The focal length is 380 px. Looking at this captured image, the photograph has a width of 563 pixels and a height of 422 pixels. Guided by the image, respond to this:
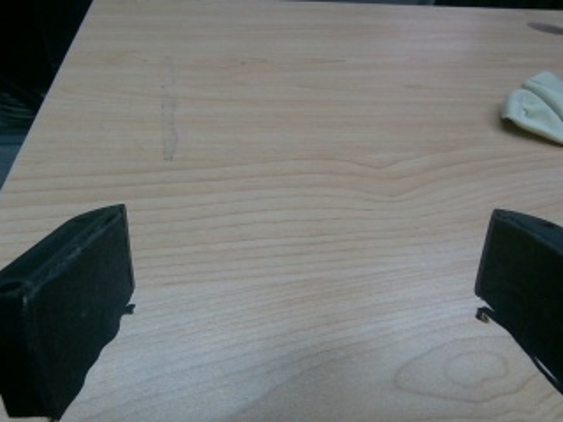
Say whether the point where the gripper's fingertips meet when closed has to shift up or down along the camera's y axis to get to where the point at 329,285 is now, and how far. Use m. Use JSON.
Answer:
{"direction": "down", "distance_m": 0.025}

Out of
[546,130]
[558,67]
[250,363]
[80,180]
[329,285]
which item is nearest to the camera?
[250,363]

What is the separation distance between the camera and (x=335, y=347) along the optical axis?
0.14 m

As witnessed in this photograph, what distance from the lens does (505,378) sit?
0.452ft

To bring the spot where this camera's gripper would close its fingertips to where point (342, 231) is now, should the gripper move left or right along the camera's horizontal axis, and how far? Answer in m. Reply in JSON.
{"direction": "right", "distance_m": 0.023}

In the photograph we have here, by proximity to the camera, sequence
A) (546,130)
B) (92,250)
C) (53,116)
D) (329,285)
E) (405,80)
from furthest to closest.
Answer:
1. (405,80)
2. (546,130)
3. (53,116)
4. (329,285)
5. (92,250)

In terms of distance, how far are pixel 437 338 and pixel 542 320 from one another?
7.8 cm

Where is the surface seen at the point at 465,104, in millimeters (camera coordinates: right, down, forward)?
(144, -83, 302)

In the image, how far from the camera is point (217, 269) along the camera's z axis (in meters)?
0.16

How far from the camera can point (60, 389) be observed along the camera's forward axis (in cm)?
6.2

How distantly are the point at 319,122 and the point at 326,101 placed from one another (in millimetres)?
35

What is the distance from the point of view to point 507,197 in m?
0.22

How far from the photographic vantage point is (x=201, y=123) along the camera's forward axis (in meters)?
0.25

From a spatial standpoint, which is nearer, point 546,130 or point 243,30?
point 546,130

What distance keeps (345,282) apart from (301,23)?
365 mm

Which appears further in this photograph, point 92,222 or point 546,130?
point 546,130

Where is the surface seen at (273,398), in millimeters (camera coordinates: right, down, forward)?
(-3, 62, 126)

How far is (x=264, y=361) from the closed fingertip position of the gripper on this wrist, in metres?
0.05

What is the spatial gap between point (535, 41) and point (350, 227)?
1.436 ft

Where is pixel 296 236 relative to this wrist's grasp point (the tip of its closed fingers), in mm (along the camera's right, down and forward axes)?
(0, 6, 69)

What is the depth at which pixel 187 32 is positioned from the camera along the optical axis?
380 mm

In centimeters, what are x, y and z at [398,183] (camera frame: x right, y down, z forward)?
(6.6, -1.5, 21.8)

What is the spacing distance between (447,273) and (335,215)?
58mm

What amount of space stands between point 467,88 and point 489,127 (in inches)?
2.63

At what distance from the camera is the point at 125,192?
195mm

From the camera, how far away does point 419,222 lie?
0.638 ft

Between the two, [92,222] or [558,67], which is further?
[558,67]
